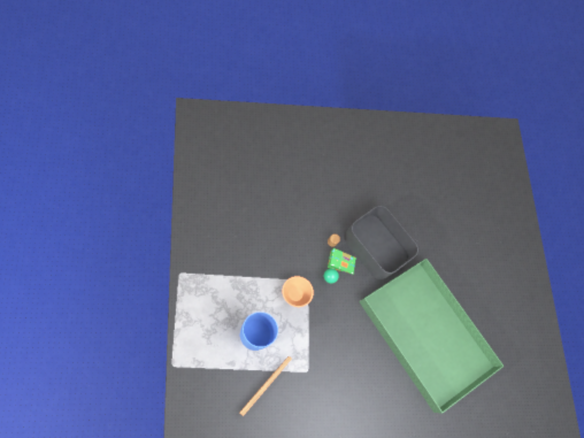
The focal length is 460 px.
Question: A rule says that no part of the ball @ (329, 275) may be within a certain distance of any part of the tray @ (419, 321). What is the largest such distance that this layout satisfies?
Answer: 84 mm

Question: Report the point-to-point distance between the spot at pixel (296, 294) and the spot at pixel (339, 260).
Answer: 157 mm

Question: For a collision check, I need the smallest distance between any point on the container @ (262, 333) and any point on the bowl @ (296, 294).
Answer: 74 mm

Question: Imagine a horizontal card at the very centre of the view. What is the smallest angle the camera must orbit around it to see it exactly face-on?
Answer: 25°

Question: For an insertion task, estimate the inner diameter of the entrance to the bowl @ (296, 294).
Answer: 76 mm

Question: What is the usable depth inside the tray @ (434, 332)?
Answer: 41 mm

